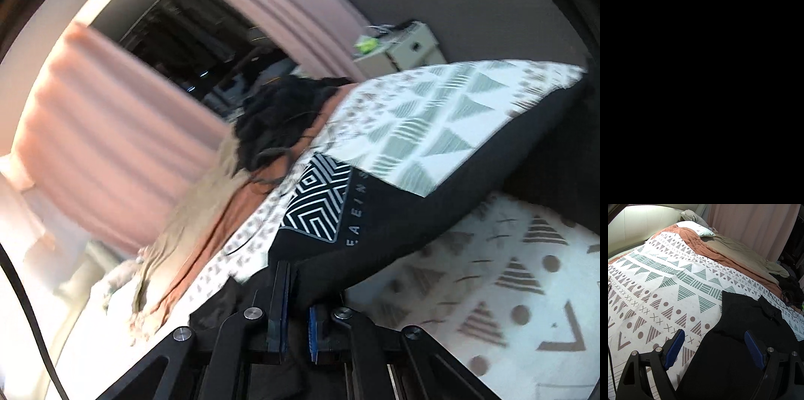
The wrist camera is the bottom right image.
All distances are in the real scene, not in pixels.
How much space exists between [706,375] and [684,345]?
86 mm

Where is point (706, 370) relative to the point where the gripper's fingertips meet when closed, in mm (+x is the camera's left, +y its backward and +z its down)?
(13, -27, 102)

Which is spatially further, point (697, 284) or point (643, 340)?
point (697, 284)

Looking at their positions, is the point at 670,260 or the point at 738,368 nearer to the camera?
the point at 738,368

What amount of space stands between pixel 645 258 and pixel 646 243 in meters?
0.211

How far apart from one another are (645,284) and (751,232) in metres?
1.401

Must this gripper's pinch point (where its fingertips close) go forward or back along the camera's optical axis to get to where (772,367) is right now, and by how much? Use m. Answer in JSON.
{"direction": "back", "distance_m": 0.088}

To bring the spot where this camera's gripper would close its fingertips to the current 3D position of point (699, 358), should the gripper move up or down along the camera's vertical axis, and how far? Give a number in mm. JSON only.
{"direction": "down", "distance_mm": 80}

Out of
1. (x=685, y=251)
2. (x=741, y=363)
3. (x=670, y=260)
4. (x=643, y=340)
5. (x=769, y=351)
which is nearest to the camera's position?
(x=769, y=351)

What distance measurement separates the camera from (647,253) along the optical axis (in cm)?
41.6

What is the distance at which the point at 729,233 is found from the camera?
3.519 ft

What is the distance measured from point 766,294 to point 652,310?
635mm

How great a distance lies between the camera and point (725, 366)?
172mm

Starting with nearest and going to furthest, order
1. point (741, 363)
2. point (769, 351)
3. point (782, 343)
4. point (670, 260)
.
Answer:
point (769, 351) < point (741, 363) < point (782, 343) < point (670, 260)

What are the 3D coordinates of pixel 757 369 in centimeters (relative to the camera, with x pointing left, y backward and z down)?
(-13.8, -17.6, 18.8)

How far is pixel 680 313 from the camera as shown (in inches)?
10.03

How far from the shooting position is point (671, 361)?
0.065 metres

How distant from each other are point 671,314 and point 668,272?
0.698ft

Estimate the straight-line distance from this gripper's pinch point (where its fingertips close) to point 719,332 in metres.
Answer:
0.112

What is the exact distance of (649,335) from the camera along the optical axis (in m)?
0.171

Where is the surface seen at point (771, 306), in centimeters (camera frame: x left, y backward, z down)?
(-36.0, -41.8, 2.3)

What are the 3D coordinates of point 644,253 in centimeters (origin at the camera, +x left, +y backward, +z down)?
(37.4, -41.0, -29.3)

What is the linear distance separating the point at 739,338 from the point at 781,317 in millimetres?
354

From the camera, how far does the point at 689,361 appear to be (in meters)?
0.169

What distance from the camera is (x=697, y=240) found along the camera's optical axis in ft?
2.071

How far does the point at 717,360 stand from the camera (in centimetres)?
18.0

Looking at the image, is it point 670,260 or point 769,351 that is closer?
point 769,351
